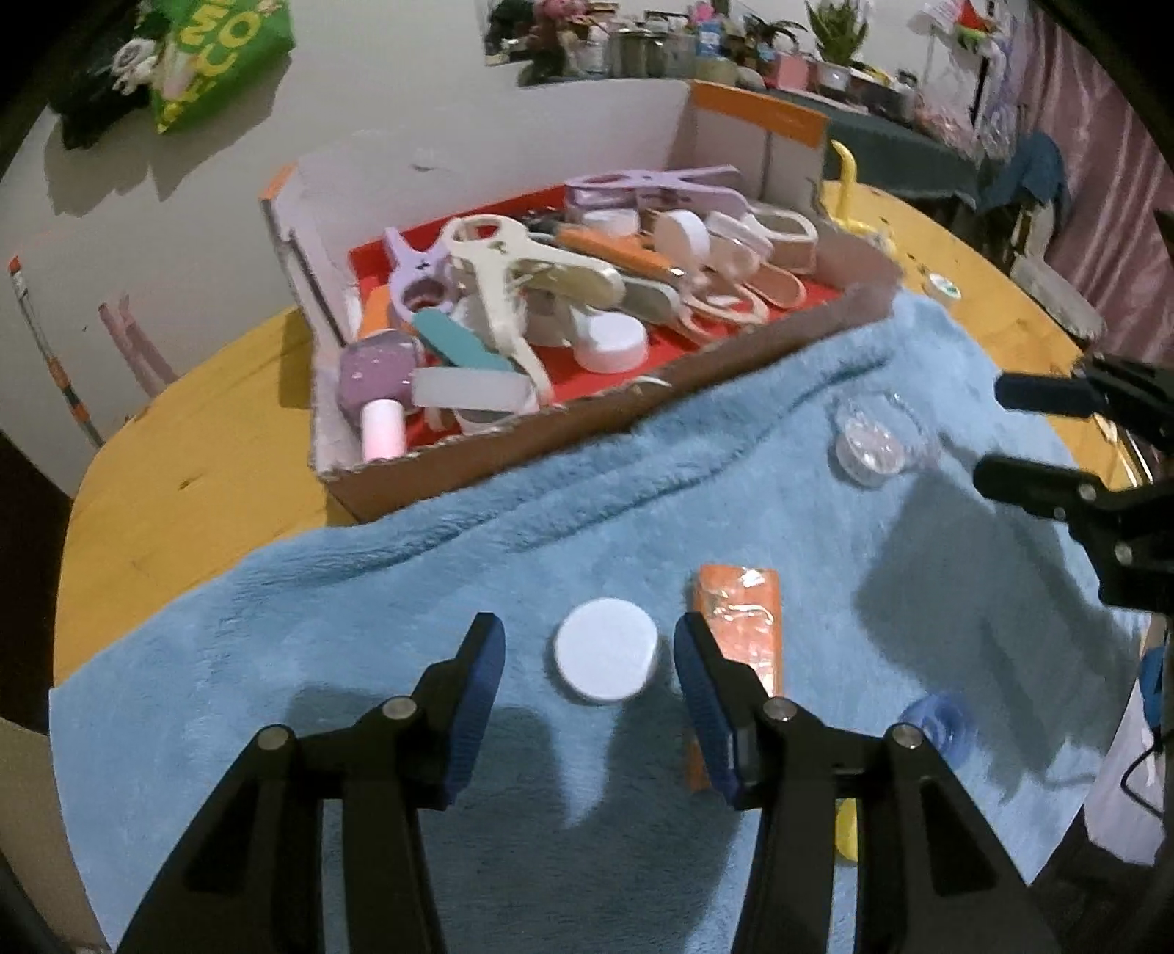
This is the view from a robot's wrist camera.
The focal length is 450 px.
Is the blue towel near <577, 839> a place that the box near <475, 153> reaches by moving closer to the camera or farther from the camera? closer
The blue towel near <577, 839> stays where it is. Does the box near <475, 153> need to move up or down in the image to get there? down
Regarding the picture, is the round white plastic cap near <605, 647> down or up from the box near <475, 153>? down
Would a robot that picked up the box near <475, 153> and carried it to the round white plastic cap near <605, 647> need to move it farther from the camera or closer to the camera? closer
